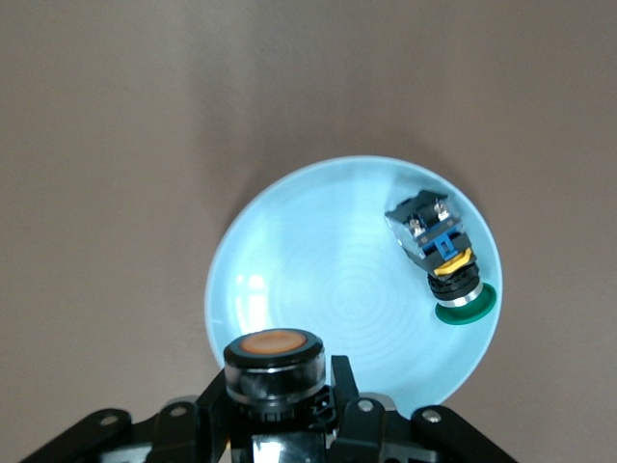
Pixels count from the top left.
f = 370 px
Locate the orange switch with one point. (x=275, y=362)
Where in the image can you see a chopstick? No chopstick in view.
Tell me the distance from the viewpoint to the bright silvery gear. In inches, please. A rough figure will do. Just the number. Not in the image.
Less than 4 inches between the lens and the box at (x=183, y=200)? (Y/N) No box in this image.
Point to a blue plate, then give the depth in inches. (x=289, y=280), 9 inches
